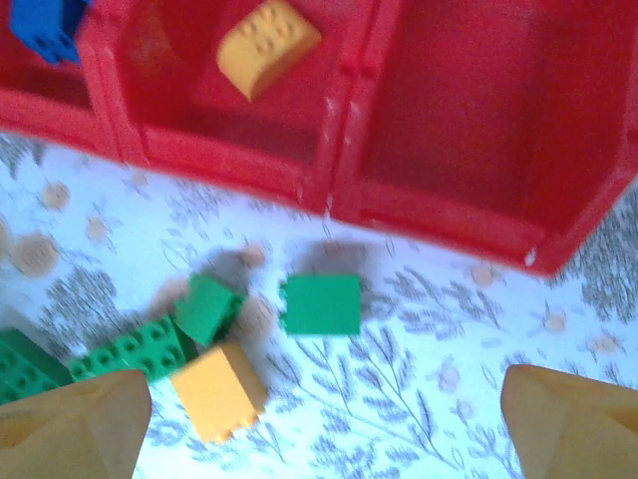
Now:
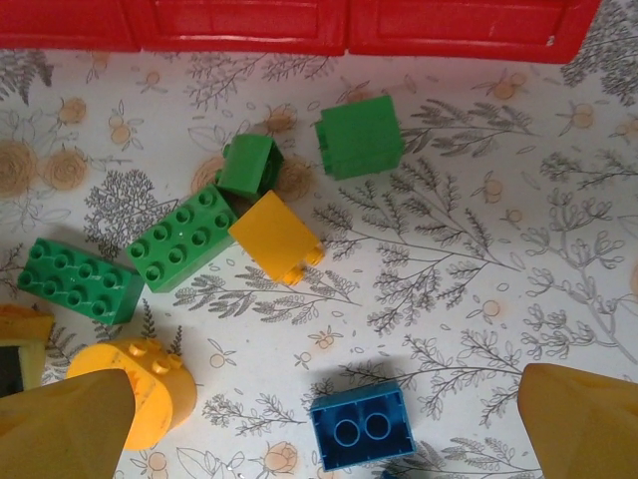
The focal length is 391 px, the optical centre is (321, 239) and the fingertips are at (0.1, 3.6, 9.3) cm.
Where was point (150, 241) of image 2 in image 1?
[93, 362]
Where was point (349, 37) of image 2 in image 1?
[331, 207]
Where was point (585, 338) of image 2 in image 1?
out of view
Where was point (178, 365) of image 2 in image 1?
out of view
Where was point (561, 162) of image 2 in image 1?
[523, 363]
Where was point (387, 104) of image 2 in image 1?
[355, 284]
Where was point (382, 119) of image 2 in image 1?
[347, 300]
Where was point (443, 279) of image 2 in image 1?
[379, 460]
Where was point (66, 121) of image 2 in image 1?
[46, 204]
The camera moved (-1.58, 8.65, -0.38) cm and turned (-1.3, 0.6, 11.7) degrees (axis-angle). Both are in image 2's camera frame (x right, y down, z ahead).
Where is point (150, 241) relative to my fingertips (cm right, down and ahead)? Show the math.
In image 1: (93, 362)
Lens distortion: small
Without the rotation = (93, 362) rotated by (1.3, -0.6, -11.7) degrees = (118, 397)
Disparity in y = 397 - 241 = 156 px
Pixels from centre = 397 - 239 = 158 px
Depth = (focal length · move down - pixels from centre · move ahead) / disparity = (391 · 8.65 - 158 · (-0.38)) / 156 = (3382.15 - (-60.04)) / 156 = 3442.19 / 156 = 22.1 cm
Right of the camera ≈ -9.8 cm
Down from the camera ≈ 0.2 cm
From the fingertips = (right, down, depth) - fingertips = (-9.8, 0.2, 22.1) - (0.1, 3.6, 9.3) = (-9.9, -3.4, 12.8) cm
Would the fingertips close on that exact spot? no
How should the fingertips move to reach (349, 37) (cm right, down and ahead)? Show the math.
In image 1: (331, 207)
Lens distortion: small
Without the rotation = (331, 207) rotated by (1.3, -0.6, -11.7) degrees = (319, 197)
Disparity in y = 197 - 37 = 160 px
Pixels from centre = 197 - 239 = -42 px
Depth = (focal length · move down - pixels from centre · move ahead) / disparity = (391 · 8.65 - (-42) · (-0.38)) / 160 = (3382.15 - 15.96) / 160 = 3366.19 / 160 = 21.0 cm
Right of the camera = (x - centre x) · depth / focal length = (349 - 321) · 21.0 / 391 = 1.5 cm
Down from the camera = (y - centre y) · depth / focal length = (37 - 239) · 21.0 / 391 = -10.8 cm
From the fingertips = (right, down, depth) - fingertips = (1.5, -10.8, 21.0) - (0.1, 3.6, 9.3) = (1.4, -14.4, 11.7) cm
Would the fingertips close on that exact spot? no
